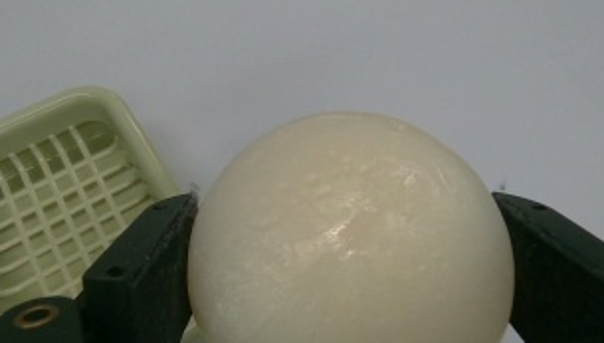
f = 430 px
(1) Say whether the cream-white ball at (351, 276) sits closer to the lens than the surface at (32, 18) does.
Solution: yep
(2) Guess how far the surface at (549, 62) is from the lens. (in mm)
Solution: approximately 244 mm
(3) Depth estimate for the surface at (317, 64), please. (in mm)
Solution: approximately 239 mm
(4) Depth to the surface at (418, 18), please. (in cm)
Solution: approximately 25.9 cm
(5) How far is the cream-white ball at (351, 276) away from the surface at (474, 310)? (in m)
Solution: approximately 0.023 m
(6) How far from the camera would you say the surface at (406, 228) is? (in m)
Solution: approximately 0.074 m
